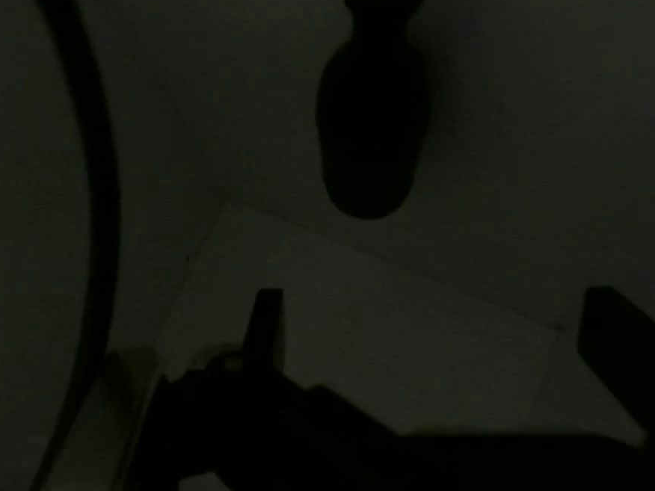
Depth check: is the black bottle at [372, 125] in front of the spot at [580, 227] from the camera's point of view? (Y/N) Y
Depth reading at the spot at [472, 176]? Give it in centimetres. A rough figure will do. 21 cm
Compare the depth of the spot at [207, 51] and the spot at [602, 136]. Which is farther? the spot at [207, 51]
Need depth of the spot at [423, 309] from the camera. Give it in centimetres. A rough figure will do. 36 cm
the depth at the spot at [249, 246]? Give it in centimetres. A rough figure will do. 38 cm
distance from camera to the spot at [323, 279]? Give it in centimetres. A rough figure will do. 37 cm
